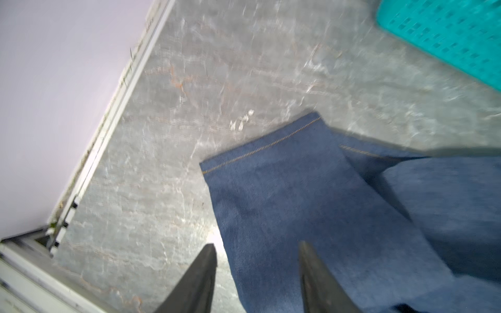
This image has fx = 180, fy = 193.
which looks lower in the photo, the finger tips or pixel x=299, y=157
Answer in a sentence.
The finger tips are lower in the photo.
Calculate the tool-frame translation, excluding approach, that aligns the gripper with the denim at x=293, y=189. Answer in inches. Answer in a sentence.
Move 2.0 inches to the right and 1.6 inches down.
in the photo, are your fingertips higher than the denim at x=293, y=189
No.
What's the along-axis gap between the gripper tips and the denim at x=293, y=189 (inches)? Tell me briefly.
4.2 inches in the pointing direction.
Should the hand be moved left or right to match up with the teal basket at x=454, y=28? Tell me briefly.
right
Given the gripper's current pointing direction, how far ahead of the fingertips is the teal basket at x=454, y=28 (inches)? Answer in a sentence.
I'd say 5.5 inches.
